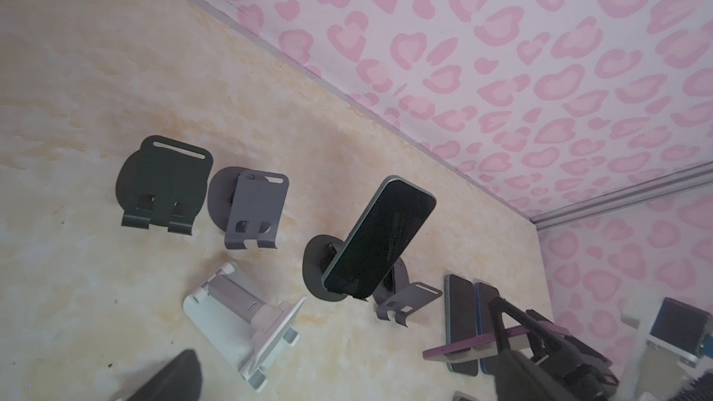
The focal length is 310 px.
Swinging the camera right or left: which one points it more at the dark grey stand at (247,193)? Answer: left
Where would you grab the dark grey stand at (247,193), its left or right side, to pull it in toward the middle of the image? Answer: right
